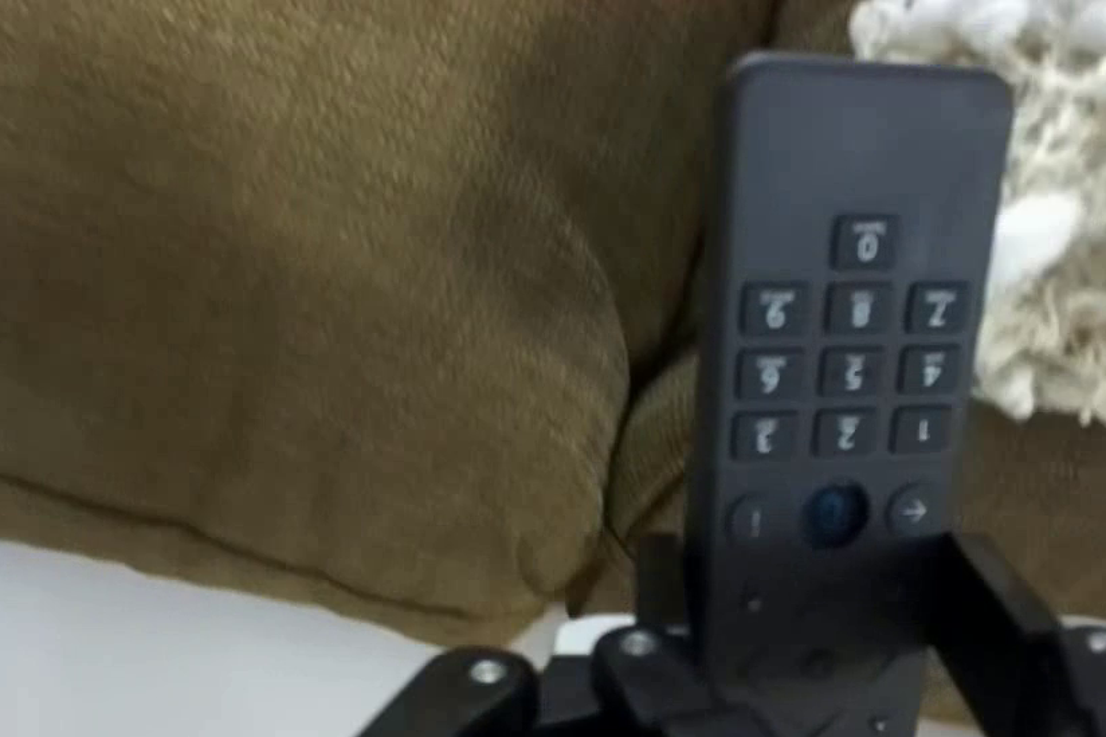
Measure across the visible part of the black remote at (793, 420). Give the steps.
Actual size ≈ 4.3 cm
Endpoints: (697, 407), (958, 444)
Apparent size = √((958 − 697)² + (444 − 407)²) = 264 px
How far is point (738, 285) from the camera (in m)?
0.14
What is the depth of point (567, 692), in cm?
12.2
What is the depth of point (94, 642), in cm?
47.5
